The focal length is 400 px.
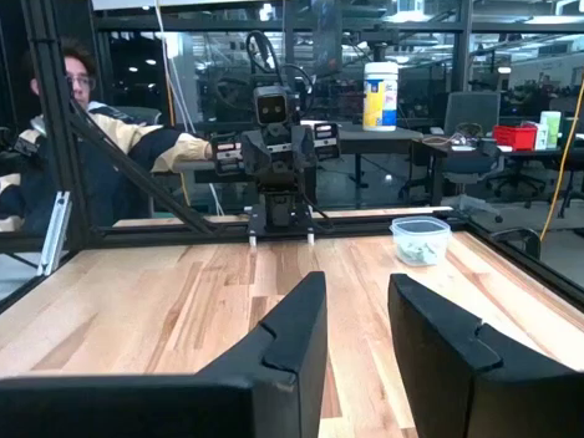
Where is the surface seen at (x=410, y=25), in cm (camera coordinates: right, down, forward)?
(110.3, -180.1, 363.5)

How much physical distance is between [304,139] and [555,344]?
1.364 ft

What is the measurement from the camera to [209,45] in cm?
325.9

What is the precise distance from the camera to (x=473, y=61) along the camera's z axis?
3.766m

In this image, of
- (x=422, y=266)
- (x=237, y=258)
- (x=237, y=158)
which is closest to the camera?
(x=237, y=158)

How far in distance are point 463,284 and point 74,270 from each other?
0.632 m

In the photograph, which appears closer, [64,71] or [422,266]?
[422,266]

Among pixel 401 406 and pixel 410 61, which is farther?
pixel 410 61

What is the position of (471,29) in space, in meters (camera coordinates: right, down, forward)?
(1.709, -1.810, 3.669)

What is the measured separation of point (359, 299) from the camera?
56.0 centimetres

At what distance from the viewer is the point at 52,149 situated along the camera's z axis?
2.427 feet

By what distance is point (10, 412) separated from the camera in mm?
37

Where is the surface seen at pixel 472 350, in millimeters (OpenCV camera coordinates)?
(29, 21, 62)

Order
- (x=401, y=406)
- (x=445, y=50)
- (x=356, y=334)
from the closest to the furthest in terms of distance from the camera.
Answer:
(x=401, y=406)
(x=356, y=334)
(x=445, y=50)

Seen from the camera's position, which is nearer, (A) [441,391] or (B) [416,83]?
(A) [441,391]

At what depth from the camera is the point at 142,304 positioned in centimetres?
57.6

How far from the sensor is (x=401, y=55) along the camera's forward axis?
3.708 metres

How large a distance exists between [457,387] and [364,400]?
344mm

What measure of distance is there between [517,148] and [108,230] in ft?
8.631

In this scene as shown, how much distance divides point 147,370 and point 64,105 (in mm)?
523

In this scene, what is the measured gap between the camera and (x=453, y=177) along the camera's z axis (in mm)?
2973

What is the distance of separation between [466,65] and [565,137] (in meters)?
1.371

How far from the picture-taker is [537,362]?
5.8 centimetres
